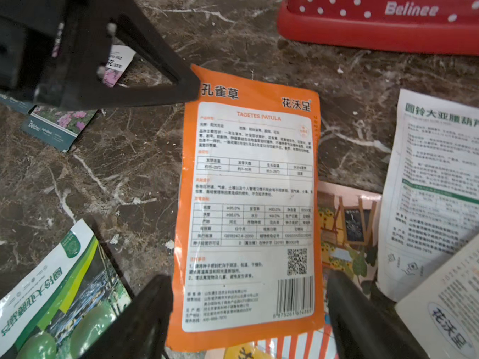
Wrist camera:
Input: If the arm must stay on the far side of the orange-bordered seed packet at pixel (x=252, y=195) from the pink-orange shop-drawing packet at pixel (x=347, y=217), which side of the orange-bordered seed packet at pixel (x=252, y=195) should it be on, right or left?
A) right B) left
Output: B
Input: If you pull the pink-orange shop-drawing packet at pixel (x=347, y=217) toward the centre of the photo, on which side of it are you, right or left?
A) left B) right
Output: A
